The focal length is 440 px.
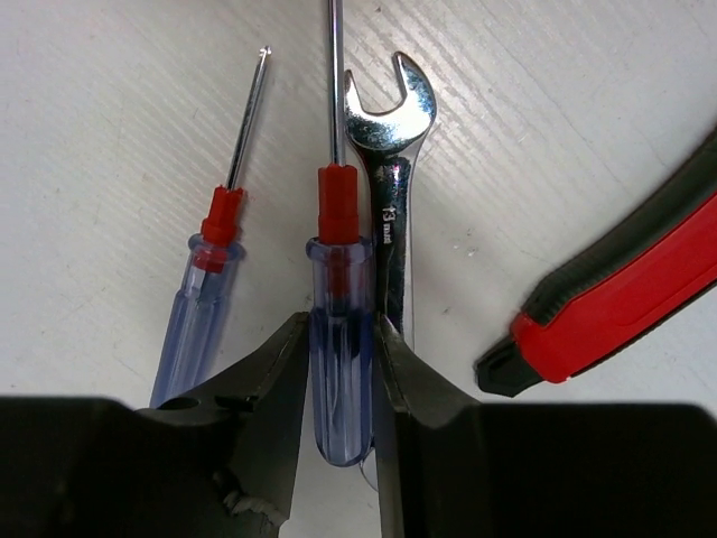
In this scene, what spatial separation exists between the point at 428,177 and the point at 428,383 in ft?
0.25

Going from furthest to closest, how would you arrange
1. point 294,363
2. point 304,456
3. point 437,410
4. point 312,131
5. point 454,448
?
point 304,456 → point 312,131 → point 294,363 → point 437,410 → point 454,448

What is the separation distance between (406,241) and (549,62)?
0.07m

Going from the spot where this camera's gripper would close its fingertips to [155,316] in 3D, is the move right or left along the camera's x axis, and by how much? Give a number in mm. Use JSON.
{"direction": "left", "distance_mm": 65}

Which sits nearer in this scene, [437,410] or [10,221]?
[437,410]

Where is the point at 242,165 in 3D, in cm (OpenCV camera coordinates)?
(-3.7, -3.5, 13.8)

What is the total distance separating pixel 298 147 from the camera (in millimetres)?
137

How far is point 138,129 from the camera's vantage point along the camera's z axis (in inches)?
5.28

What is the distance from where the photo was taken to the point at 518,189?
142 mm

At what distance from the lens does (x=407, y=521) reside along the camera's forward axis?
0.06m

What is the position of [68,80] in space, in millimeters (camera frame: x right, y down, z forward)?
(-86, -58, 129)

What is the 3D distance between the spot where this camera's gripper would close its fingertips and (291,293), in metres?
0.02

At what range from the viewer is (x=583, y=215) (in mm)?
145

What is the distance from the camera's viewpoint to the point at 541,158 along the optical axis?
0.14 meters

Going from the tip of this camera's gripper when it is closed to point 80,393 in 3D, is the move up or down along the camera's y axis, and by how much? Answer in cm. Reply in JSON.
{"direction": "down", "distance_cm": 2.8}

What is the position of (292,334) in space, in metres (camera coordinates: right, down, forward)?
(-0.018, 0.016, 0.122)

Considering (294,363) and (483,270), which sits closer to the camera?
(294,363)

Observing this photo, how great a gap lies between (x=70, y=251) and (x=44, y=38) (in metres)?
0.06

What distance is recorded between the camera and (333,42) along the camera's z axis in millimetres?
126

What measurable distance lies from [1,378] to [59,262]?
0.176 feet

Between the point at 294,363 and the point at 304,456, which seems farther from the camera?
the point at 304,456

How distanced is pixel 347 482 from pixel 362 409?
0.05m

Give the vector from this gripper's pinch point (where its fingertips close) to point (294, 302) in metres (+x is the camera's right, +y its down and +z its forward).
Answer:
(-0.016, -0.007, 0.003)

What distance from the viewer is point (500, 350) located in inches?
6.18

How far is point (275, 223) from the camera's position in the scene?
144 mm

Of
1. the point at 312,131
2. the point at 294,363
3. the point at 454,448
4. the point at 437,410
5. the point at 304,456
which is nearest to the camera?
the point at 454,448

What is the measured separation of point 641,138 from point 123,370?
0.19m
